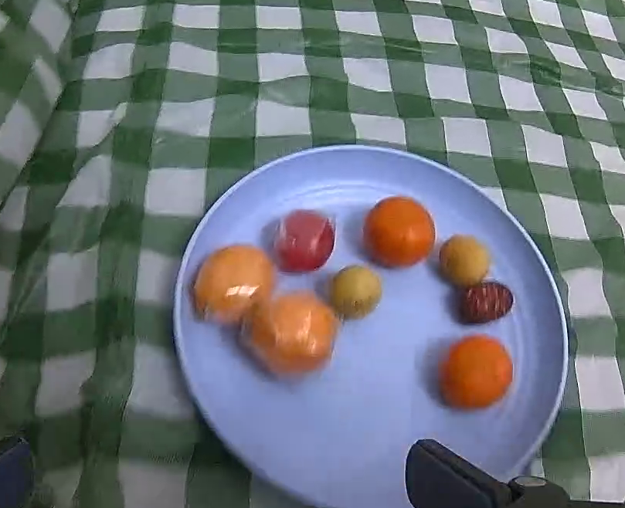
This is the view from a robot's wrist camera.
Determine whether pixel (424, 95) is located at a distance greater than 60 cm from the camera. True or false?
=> false
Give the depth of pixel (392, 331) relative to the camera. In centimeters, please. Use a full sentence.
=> Pixel (392, 331) sits 28.9 cm from the camera.
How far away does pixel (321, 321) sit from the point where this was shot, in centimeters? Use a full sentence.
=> Measured from the camera, pixel (321, 321) is 25.5 cm away.
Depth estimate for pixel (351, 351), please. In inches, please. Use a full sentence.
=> Pixel (351, 351) sits 11.0 in from the camera.
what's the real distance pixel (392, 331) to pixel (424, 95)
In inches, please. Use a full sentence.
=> The Euclidean distance from pixel (392, 331) to pixel (424, 95) measures 7.3 in.
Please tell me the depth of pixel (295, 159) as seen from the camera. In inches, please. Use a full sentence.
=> The range from the camera to pixel (295, 159) is 12.3 in.
